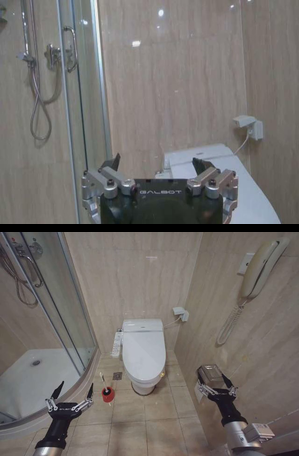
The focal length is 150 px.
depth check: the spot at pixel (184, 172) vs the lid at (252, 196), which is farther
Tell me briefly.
The spot at pixel (184, 172) is deeper.
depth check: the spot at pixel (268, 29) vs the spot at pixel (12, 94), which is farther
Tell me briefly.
The spot at pixel (12, 94) is deeper.
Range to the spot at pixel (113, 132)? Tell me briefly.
The depth is 112.5 cm.
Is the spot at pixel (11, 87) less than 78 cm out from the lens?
no
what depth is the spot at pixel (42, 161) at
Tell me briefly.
Roughly 110.2 cm from the viewpoint.
